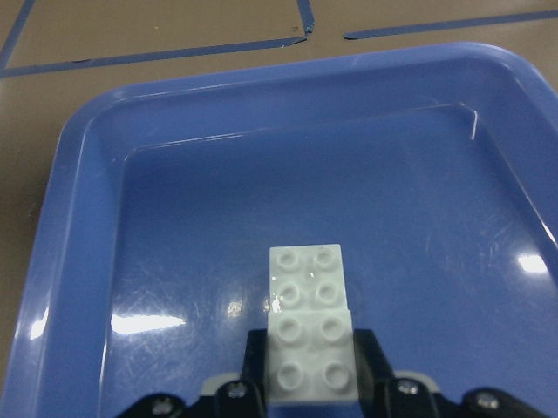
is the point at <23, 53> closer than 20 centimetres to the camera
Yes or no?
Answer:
no
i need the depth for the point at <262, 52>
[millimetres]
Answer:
around 301 millimetres
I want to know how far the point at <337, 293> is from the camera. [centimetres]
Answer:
around 16.4 centimetres
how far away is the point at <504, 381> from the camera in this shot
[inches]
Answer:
around 6.5 inches
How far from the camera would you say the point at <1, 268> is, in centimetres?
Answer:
around 20.8 centimetres
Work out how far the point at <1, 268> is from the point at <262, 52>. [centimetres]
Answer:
around 21.7 centimetres
